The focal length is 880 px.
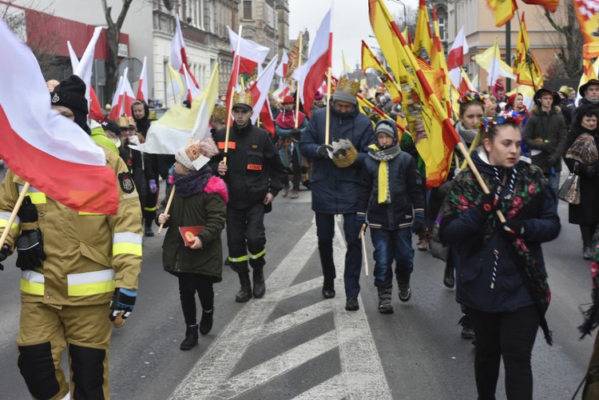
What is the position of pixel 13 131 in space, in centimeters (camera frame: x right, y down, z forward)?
(-133, -32, 410)

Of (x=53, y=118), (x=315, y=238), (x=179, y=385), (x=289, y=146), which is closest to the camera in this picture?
(x=53, y=118)

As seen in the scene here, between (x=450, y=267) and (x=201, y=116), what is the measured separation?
2.94 meters

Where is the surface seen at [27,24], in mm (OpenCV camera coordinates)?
(-7358, -4743, 23719)

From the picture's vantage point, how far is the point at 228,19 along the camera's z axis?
73.9m

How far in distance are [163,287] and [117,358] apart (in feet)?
8.79

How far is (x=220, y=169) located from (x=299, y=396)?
3247mm

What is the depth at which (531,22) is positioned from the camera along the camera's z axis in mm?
63781

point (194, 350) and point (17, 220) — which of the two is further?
point (194, 350)

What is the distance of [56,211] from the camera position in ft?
14.8

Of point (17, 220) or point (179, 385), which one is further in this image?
point (179, 385)

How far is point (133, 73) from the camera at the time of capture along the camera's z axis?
2064 cm

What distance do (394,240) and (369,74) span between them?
35.4m

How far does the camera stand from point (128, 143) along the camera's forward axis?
38.1 ft

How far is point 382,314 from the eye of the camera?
798 cm

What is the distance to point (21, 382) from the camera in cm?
611

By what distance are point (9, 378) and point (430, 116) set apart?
3458 millimetres

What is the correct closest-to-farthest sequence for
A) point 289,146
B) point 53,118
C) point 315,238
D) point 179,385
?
point 53,118, point 179,385, point 315,238, point 289,146

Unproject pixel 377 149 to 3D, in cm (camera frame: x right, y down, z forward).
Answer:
(71, -46, 795)

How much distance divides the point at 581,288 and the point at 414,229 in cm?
266

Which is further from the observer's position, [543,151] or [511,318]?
[543,151]

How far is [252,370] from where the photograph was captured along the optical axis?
6254 mm

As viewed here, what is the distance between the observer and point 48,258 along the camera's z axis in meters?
4.53
